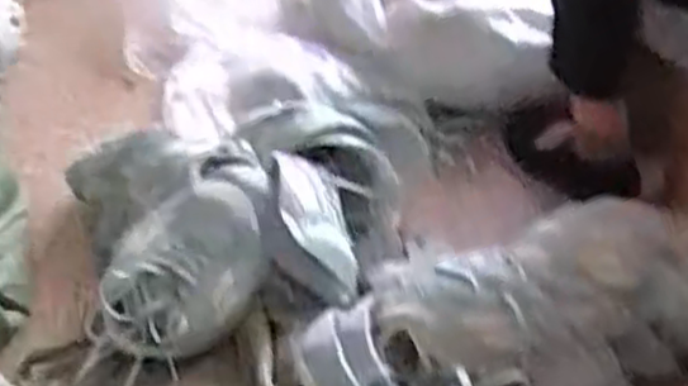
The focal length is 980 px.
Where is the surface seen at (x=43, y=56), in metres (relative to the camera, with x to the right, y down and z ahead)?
(-0.589, -0.268, 1.895)

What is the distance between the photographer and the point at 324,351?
103.6 cm

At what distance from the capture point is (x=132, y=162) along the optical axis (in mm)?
1343

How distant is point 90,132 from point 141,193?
40.2 centimetres

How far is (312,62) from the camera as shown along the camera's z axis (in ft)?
5.20

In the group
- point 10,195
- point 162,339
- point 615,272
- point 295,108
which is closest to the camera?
point 615,272

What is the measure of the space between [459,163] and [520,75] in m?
0.17

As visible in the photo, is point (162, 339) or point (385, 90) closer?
point (162, 339)

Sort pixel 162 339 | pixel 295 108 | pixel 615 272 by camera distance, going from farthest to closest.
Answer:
pixel 295 108 > pixel 162 339 > pixel 615 272

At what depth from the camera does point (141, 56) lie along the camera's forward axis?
1724mm

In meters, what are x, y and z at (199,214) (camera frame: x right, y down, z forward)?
(-0.173, 0.026, 1.169)

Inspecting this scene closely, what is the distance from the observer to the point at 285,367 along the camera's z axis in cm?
106.2

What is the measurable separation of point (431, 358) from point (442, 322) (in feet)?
0.13

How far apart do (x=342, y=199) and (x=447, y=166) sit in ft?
0.55

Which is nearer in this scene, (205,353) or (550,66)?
(205,353)

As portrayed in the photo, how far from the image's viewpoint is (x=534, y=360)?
1.00 meters

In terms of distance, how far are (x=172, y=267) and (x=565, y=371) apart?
1.449 ft

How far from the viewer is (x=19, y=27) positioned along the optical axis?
6.060 ft

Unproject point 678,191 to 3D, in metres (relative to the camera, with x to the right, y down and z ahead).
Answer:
(0.423, -0.002, 1.259)

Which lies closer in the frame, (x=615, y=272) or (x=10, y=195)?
(x=615, y=272)

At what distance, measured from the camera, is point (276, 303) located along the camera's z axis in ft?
3.79

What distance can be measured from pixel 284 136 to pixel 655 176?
0.48m

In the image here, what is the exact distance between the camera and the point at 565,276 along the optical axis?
1011mm
